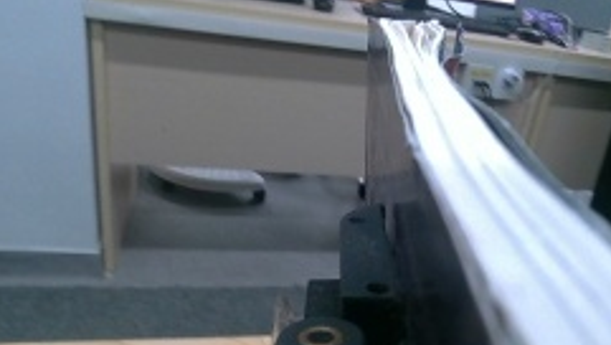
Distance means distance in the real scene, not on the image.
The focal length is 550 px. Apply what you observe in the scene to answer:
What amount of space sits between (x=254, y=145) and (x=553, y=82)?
2.726ft

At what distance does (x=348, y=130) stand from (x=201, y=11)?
1.500ft

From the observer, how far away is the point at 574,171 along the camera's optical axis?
161.1cm

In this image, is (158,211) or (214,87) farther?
(158,211)

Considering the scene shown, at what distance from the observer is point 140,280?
150.6cm

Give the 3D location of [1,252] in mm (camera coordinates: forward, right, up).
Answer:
(1457, -778, -208)

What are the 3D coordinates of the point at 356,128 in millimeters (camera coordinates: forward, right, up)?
(1453, 135, 114)

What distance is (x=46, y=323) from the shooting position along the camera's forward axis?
51.50 inches

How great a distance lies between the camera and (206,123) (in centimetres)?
140.1

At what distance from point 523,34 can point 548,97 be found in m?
0.201

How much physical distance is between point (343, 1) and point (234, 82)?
49.4 centimetres

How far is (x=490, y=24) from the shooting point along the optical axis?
1603 mm

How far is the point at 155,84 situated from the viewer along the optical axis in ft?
4.430

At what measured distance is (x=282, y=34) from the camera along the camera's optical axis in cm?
132.1

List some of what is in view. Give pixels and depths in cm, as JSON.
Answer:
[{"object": "desk", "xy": [229, 57], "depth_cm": 134.1}]

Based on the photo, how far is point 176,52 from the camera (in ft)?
4.347

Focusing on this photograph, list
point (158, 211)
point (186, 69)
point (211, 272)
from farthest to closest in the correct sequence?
point (158, 211), point (211, 272), point (186, 69)

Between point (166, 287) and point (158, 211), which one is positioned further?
point (158, 211)
